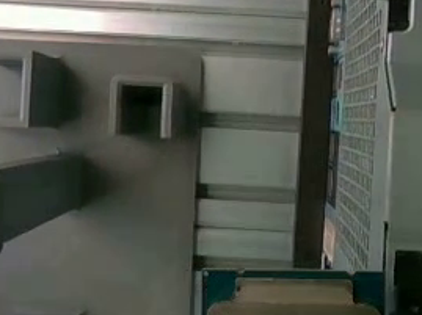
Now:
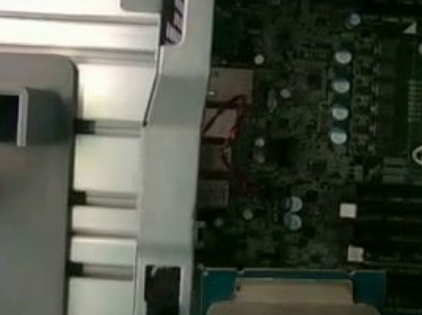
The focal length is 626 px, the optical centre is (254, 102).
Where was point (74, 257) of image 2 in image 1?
[199, 251]
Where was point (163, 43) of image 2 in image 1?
[392, 29]
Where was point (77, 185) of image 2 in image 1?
[202, 178]
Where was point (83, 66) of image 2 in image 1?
[208, 58]
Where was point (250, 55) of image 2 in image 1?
hidden
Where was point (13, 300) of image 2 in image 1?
[140, 293]
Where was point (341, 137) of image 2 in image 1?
out of view
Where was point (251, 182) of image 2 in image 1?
hidden
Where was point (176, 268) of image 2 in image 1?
out of view
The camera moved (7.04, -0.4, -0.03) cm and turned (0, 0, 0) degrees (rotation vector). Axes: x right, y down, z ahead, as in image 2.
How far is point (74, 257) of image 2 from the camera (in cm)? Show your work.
In image 1: (199, 251)
Lens distortion: small
Without the rotation = (199, 251) rotated by (0, 0, 0) degrees = (199, 251)
Disparity in x = 199 - 74 = 125 px
Pixels from centre = 199 - 254 = -55 px
Depth = (focal length * move right - pixels from centre * move ahead) / disparity = (626 * 7.04 - (-55) * (-0.03)) / 125 = (4407.04 - 1.65) / 125 = 4405.39 / 125 = 35.2 cm
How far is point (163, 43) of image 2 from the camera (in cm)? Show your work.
In image 1: (392, 29)
Lens distortion: small
Without the rotation = (392, 29) rotated by (0, 0, 0) degrees = (392, 29)
Disparity in x = 392 - 163 = 229 px
Pixels from centre = 392 - 254 = 138 px
Depth = (focal length * move right - pixels from centre * move ahead) / disparity = (626 * 7.04 - 138 * (-0.03)) / 229 = (4407.04 - (-4.14)) / 229 = 4411.18 / 229 = 19.3 cm
